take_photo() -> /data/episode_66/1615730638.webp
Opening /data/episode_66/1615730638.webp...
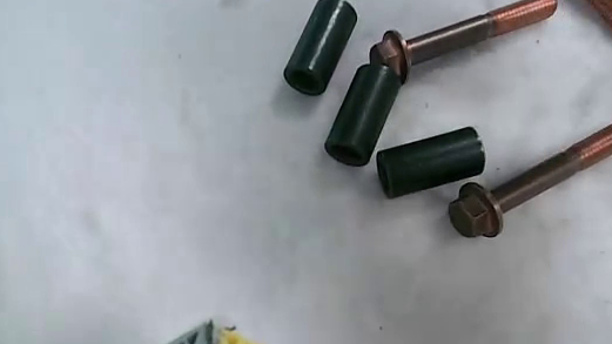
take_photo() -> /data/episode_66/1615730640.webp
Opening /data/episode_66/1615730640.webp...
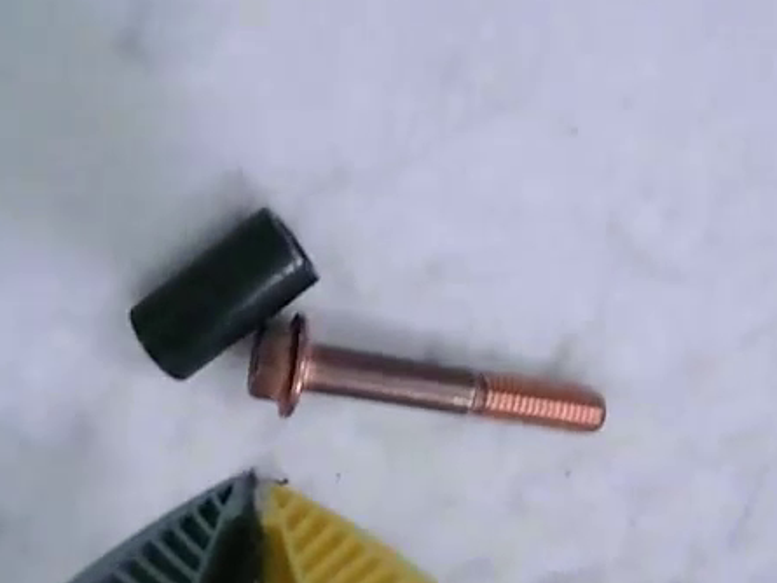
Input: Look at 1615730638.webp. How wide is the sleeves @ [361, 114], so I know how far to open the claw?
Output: About 1.6 cm.
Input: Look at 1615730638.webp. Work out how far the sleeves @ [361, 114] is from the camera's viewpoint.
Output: About 17.9 cm.
